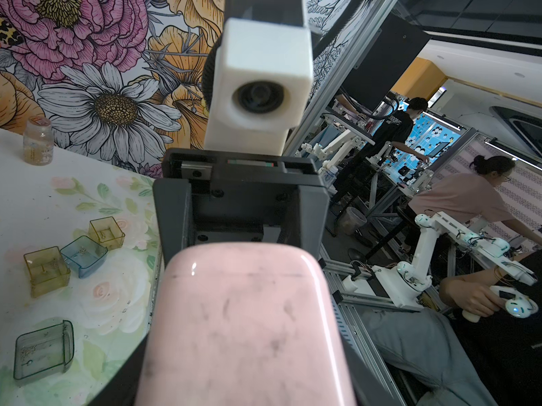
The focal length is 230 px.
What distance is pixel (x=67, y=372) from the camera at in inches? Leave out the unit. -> 11.1
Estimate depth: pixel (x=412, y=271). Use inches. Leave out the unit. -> 34.2
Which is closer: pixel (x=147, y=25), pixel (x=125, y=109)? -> pixel (x=147, y=25)
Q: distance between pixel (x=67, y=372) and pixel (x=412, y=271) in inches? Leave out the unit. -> 37.8
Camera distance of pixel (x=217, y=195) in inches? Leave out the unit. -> 5.4
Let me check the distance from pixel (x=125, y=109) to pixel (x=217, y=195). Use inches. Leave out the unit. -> 23.9
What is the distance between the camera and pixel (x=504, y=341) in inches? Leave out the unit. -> 29.4
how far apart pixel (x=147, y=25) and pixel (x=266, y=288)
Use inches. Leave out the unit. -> 25.2
